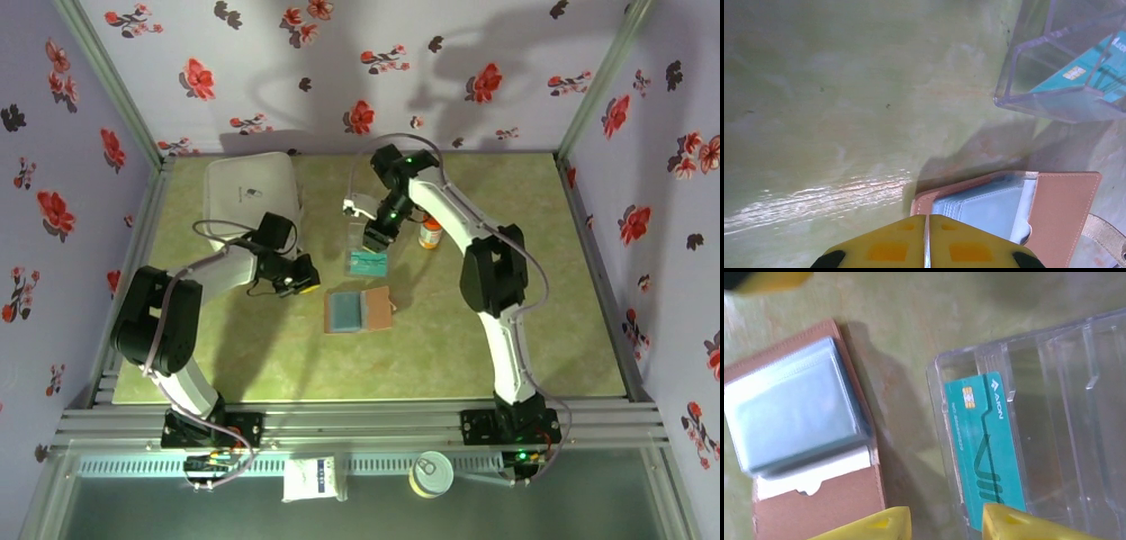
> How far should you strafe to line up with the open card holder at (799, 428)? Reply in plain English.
In the left-right direction, the open card holder at (799, 428) is displaced from the claw by 94 mm to the left.
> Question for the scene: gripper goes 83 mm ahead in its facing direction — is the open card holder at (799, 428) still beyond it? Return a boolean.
True
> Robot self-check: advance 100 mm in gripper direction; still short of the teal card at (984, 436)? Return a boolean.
False
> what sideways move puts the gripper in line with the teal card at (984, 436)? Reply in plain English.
Centering the tool tip on the teal card at (984, 436) calls for a sideways translation of 20 mm to the right.
